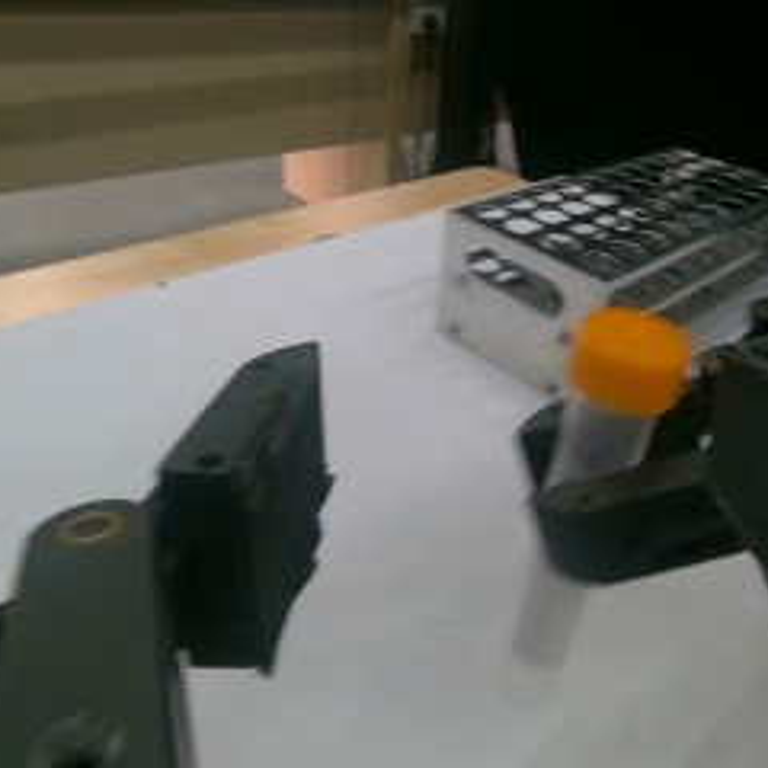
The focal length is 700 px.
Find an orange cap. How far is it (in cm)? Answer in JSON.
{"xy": [635, 350], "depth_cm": 12.4}
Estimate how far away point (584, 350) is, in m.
0.13
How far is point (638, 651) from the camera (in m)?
0.24
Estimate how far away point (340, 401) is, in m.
0.35
